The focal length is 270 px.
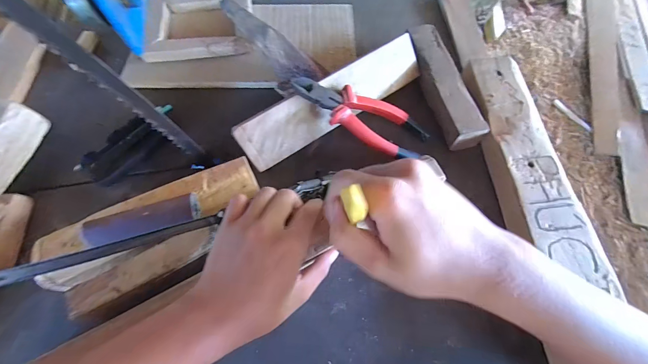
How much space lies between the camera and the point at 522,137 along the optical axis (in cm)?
33.1

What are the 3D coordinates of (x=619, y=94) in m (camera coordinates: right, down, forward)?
(1.421, -0.421, 1.322)

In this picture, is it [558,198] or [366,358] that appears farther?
[558,198]

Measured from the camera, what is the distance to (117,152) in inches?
13.81

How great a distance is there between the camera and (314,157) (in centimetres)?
37.6

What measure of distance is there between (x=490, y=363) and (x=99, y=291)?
37.3cm

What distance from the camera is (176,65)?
43.0 cm

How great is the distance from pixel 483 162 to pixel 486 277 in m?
0.24

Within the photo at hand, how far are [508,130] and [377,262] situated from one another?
0.28 meters

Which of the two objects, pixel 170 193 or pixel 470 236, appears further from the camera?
pixel 170 193

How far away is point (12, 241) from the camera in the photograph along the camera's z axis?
30.5 cm

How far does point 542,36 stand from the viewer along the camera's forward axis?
1.42m

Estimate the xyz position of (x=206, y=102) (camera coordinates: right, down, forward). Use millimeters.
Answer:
(-169, -114, 395)

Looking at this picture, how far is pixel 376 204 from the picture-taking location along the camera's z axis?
16.5 centimetres

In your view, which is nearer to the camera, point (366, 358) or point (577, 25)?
point (366, 358)

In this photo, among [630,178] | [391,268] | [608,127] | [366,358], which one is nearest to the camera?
[391,268]

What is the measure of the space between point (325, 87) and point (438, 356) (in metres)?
0.32

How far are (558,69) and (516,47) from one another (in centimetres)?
23.9

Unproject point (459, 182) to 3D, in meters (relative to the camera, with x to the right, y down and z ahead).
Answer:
(0.176, 0.000, 0.356)

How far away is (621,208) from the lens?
3.673 ft

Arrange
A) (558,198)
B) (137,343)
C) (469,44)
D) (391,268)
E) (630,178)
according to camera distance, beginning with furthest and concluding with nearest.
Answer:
(630,178), (469,44), (558,198), (137,343), (391,268)

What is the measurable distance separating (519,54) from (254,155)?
5.445 ft

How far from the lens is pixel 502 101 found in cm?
34.9
